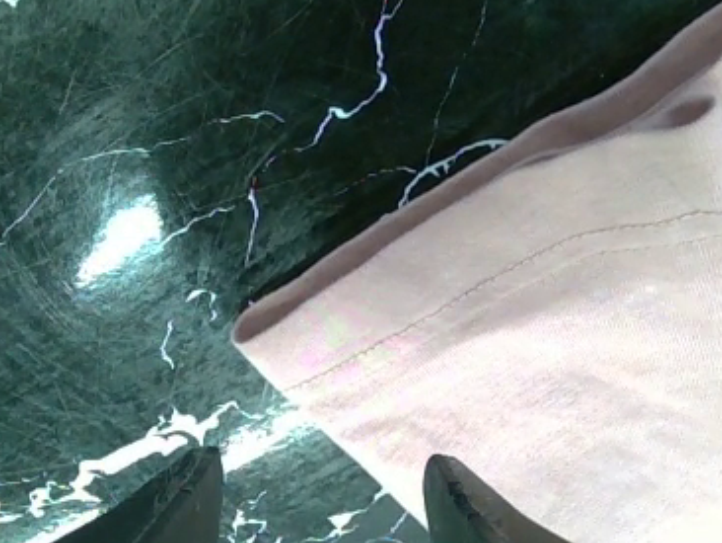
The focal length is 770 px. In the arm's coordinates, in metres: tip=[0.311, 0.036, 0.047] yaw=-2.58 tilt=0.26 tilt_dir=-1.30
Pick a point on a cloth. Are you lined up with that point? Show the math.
Cloth: at (673, 316)
Spot straight below the gripper: (313, 377)
Error right in the image ≈ 0.079 m
Error up in the image ≈ 0.015 m
Image right, in the arm's axes = (cos(yaw), sin(yaw)) = (cos(-2.58), sin(-2.58)) = (-0.846, -0.533)
Image up, in the arm's axes = (-sin(yaw), cos(yaw)) = (0.533, -0.846)
Move = error right × image right + error up × image up = 0.079 × (-0.846, -0.533) + 0.015 × (0.533, -0.846) = (-0.059, -0.055) m
Target = tip + move = (0.311, 0.036) + (-0.059, -0.055) = (0.252, -0.019) m
Length of the move = √((-0.059)² + (-0.055)²) = 0.081 m
Lined up (within 0.02 m)? 0.081 ≥ 0.02, so no
